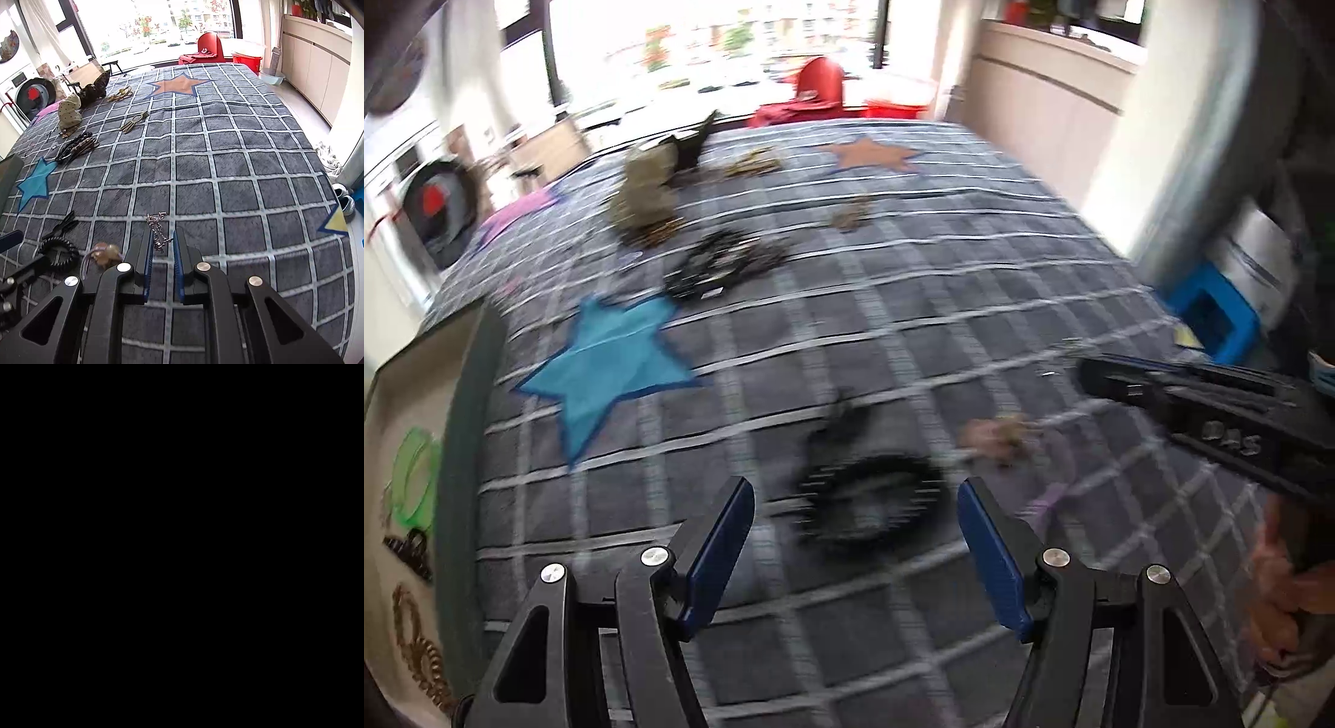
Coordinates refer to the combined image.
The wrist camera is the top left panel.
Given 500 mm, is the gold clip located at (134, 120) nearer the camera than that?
Yes.
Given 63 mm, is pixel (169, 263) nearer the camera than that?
No.
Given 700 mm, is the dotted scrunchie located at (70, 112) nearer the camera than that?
Yes.
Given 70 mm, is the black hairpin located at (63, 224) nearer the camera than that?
No.
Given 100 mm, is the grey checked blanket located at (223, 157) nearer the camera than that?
No.
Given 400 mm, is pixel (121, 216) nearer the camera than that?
Yes.
